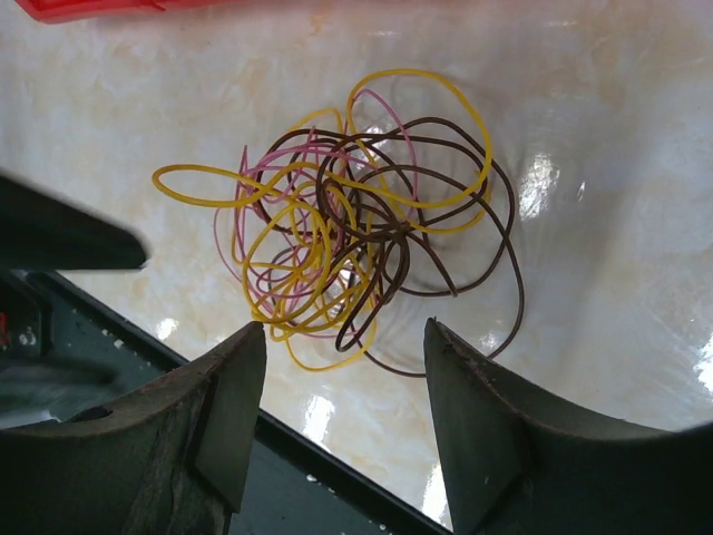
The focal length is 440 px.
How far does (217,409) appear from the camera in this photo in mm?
92

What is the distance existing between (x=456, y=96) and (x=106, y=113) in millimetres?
244

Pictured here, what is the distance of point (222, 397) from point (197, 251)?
18.6cm

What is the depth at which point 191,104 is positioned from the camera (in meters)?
0.248

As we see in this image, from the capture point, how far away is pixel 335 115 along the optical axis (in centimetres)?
19.9

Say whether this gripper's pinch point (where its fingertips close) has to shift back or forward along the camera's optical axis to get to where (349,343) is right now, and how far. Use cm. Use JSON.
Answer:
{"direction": "forward", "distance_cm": 5.9}

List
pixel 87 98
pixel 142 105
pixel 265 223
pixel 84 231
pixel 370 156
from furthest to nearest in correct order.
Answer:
pixel 87 98 > pixel 142 105 > pixel 265 223 > pixel 370 156 > pixel 84 231

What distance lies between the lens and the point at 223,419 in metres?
0.097

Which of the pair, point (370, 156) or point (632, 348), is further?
point (370, 156)

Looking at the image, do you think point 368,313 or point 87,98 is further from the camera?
point 87,98

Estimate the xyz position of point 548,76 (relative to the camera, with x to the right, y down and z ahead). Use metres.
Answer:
(0.068, -0.069, 0.153)

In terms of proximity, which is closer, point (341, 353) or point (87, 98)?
point (341, 353)

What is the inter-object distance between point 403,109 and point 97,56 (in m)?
0.232

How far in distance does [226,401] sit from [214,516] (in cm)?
2.3

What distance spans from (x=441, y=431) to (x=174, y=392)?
0.237 feet

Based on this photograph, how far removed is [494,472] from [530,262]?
0.104m

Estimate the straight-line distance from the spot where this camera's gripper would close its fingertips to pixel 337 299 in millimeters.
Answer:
50

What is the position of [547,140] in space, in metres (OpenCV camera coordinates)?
(0.069, -0.047, 0.156)

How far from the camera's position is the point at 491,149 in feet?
0.524

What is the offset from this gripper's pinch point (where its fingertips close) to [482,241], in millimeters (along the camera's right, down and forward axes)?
(54, -32, 24)

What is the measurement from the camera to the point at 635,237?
146mm

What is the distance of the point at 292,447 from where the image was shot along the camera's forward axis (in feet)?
0.816

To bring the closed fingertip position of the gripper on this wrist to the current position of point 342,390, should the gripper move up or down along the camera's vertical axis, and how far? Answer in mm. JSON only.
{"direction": "down", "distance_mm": 40}

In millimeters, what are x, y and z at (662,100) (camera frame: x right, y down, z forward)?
(97, -54, 137)

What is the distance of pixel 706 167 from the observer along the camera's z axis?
13.4cm

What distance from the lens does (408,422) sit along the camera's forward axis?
204 mm

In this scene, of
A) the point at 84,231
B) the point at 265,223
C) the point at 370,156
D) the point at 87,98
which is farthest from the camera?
the point at 87,98
